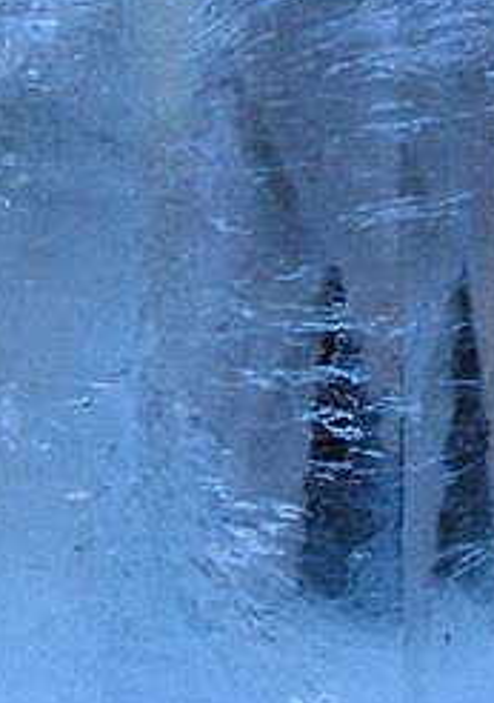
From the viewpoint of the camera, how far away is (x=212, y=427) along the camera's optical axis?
3.15m

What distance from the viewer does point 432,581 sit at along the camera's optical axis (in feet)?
10.00

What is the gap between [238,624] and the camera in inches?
125

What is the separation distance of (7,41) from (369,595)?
3.95 ft

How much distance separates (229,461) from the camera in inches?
124

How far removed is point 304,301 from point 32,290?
0.59 meters

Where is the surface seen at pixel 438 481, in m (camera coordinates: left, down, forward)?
(-0.32, 0.22, 3.04)

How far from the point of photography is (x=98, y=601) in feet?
11.0

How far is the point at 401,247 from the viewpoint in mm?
2930

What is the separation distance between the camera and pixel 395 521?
2981mm

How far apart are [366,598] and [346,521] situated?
0.13 meters

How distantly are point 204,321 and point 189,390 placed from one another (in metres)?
0.13

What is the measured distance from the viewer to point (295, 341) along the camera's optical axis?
3036mm

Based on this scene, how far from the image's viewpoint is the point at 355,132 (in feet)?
9.63

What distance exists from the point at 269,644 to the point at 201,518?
0.25 meters

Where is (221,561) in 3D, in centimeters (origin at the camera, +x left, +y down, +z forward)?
(5, 37, 317)

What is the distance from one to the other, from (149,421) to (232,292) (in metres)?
0.30

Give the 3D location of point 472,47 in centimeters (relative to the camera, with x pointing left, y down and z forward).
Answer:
(-37, -50, 298)
